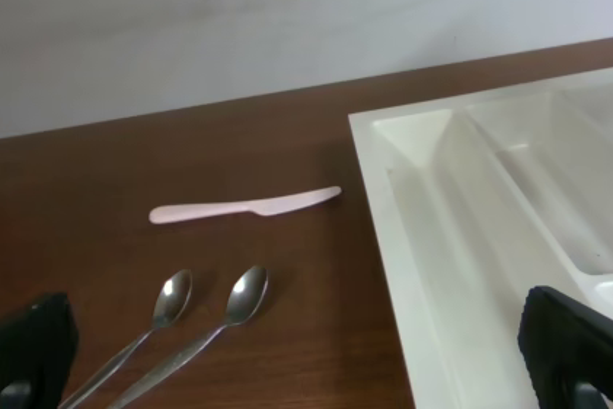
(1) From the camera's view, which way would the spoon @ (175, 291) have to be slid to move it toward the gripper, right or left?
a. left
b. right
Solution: b.
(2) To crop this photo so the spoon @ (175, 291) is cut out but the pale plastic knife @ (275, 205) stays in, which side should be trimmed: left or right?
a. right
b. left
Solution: b.
